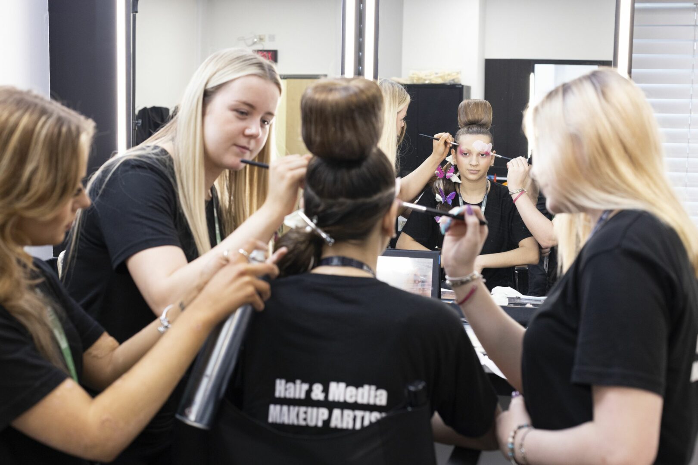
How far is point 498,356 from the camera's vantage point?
1.14 metres

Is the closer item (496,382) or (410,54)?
(496,382)

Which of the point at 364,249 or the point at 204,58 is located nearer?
the point at 364,249

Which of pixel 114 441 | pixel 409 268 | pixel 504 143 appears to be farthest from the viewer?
pixel 504 143

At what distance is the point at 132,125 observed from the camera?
283 cm

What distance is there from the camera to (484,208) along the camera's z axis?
2322 millimetres

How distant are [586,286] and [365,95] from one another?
399mm

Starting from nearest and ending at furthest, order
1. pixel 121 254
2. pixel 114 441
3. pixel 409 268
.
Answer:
pixel 114 441
pixel 121 254
pixel 409 268

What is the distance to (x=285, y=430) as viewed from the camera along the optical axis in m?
0.90

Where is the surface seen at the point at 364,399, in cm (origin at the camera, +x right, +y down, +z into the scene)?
(2, 22, 89)

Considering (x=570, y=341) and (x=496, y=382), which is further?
(x=496, y=382)

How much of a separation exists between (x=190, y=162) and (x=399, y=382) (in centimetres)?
63

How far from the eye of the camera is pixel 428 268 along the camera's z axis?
2.03 meters

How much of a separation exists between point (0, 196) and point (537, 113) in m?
0.74

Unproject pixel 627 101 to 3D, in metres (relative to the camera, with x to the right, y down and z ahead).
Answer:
(0.38, -0.18, 0.91)

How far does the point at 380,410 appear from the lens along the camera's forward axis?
0.89 metres

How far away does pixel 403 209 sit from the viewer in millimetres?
1976

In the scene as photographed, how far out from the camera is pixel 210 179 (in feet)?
4.57

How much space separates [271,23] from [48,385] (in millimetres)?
2025

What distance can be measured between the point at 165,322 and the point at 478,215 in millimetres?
579

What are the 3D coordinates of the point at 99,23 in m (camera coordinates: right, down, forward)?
(-1.01, -0.84, 2.71)

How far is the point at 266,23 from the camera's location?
259 centimetres

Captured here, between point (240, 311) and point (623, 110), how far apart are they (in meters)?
0.58
